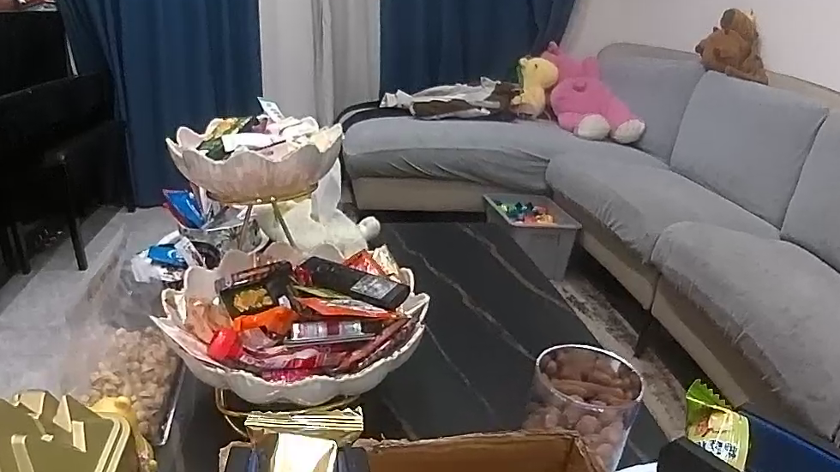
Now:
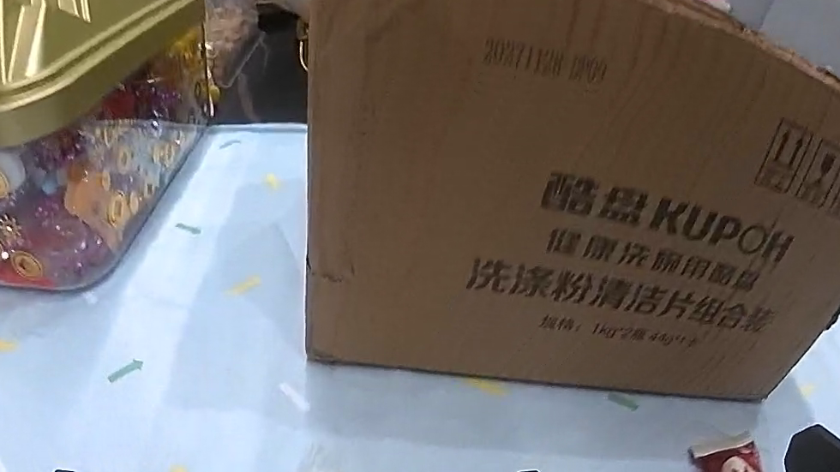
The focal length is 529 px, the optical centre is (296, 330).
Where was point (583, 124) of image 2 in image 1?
out of view
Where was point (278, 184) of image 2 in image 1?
out of view
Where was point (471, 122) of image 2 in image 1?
out of view
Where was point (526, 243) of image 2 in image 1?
out of view
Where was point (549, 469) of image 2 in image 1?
out of view
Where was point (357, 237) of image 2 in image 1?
out of view
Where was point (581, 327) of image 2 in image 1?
out of view
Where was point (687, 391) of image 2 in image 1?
out of view
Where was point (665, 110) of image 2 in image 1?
out of view
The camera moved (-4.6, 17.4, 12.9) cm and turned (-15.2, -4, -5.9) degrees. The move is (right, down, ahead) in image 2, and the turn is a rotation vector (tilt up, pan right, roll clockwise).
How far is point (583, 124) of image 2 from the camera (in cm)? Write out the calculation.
Same point in image 1: out of view, so can't triangulate
Depth by eye: about 11.6 cm
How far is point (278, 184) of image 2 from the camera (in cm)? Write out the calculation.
Same point in image 1: out of view, so can't triangulate
Depth by eye: about 29.7 cm
